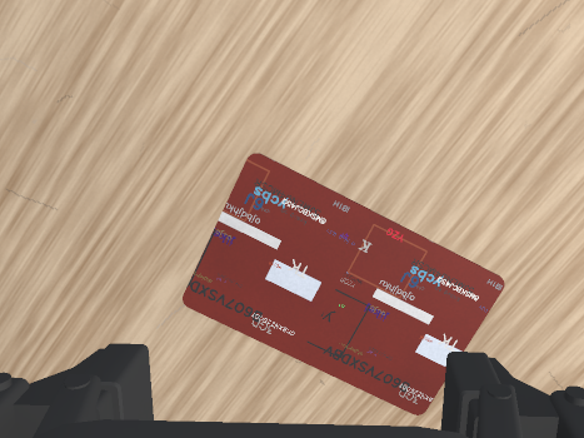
Query: Figure out whether the spot at pixel column 100, row 252 lies left or right of the hand.
Result: left
Query: The card: still ahead of the fingertips after they advance 7cm in the direction they face? Write 1 for yes and 0 for no.
Result: 0
Query: To center the card on the gripper's axis, what sideways and vertical motion is required? Report lengths in cm.
Result: right: 0.9; up: 0.6
